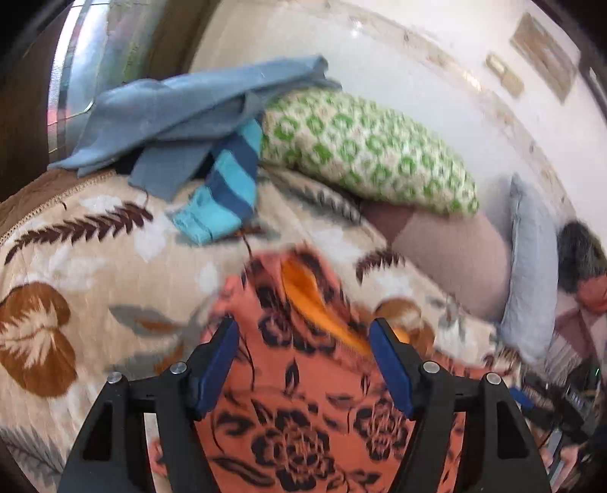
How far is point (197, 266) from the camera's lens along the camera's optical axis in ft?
0.800

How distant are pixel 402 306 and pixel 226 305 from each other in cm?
30.7

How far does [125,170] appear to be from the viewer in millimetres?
266

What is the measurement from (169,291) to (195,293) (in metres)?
0.029

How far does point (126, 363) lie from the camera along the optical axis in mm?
142

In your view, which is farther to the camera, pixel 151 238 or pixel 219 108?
pixel 219 108

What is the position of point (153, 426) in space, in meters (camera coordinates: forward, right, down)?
(0.119, -0.116, 0.130)

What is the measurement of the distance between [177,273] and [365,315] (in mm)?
240

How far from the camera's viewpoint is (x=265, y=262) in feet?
0.806

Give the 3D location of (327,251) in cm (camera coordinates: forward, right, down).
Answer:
(37.5, 4.1, -1.5)

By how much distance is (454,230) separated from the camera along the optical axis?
1.600 ft

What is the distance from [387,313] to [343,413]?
0.203 m

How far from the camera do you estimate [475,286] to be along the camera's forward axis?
0.516m

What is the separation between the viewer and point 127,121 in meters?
0.223

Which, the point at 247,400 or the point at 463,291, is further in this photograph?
the point at 463,291

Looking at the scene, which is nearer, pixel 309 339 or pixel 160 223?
pixel 309 339

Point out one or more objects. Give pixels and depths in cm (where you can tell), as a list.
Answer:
- pale blue pillow (531, 266)
- grey-blue garment (182, 114): 24.8 cm
- green-and-white patterned pillow (364, 152): 38.2 cm
- orange floral garment (304, 398): 18.3 cm
- white wall (398, 68)
- cream blanket (95, 266)

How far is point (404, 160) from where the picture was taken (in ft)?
1.270
